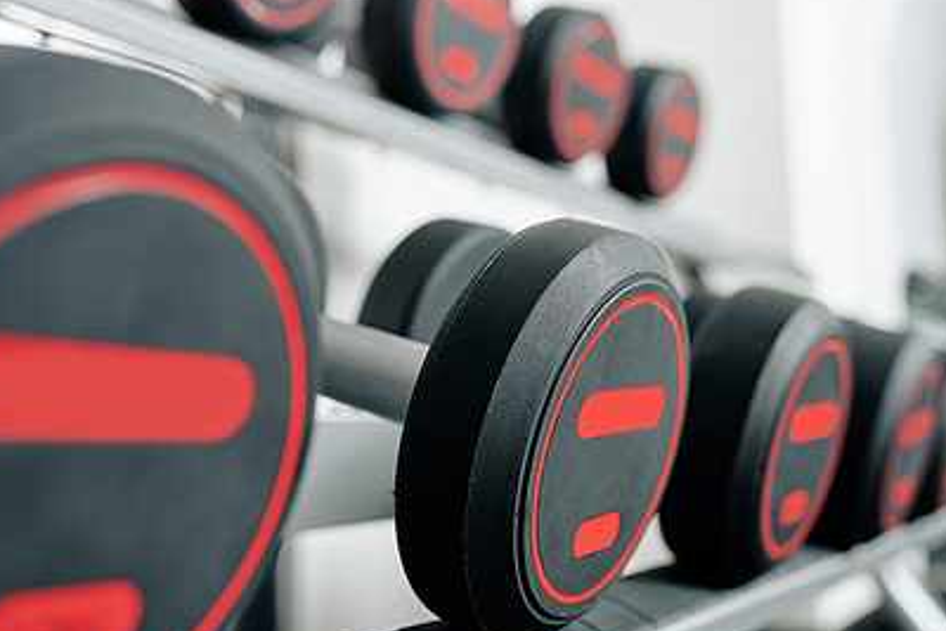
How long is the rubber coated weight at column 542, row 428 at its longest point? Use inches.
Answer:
6.1in.
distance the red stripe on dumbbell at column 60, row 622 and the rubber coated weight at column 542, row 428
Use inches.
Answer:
7.1in.
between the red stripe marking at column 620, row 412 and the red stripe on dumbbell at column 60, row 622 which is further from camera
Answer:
The red stripe marking.
